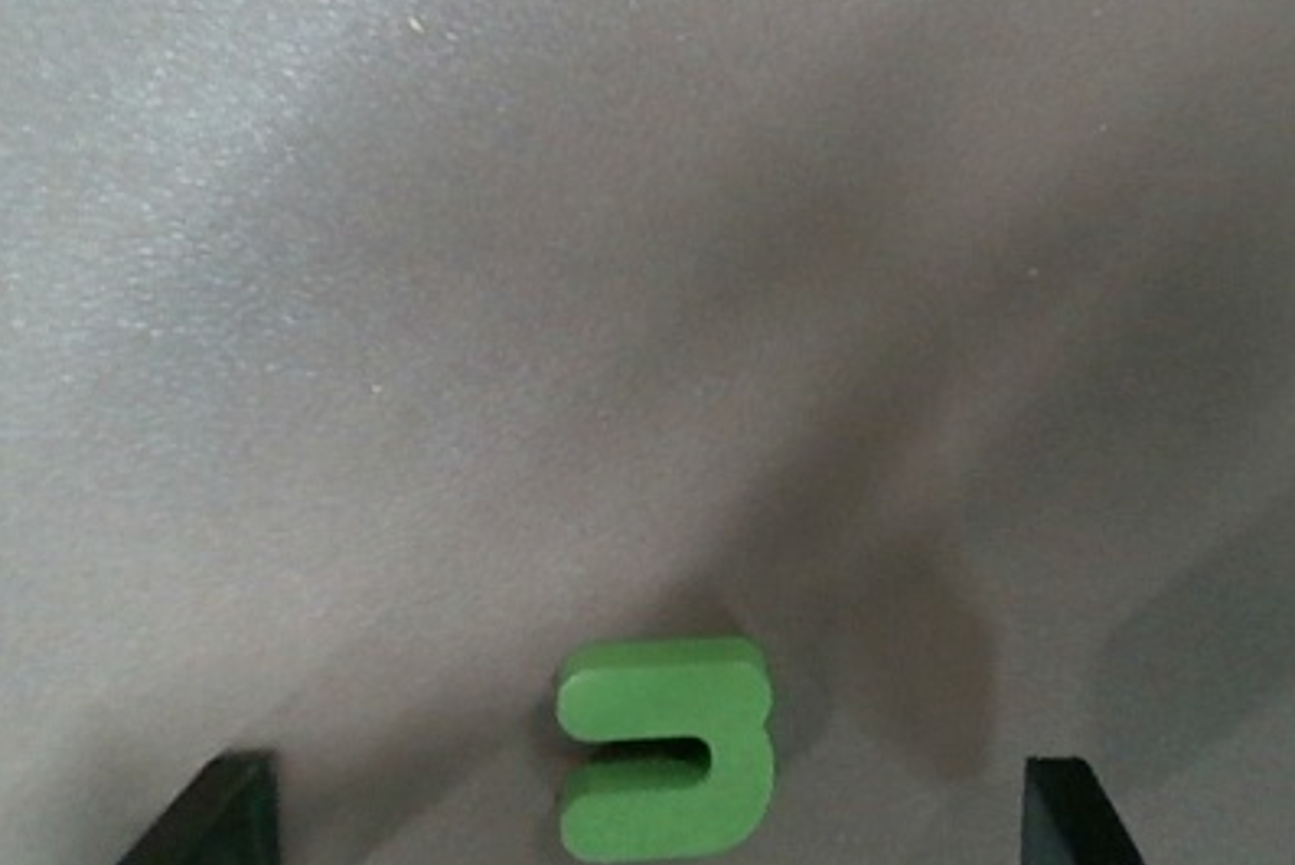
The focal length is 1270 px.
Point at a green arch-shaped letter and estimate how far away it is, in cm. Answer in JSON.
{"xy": [663, 749], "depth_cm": 14.8}
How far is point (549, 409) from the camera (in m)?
0.142
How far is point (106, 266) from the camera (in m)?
0.135
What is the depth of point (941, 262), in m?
0.146
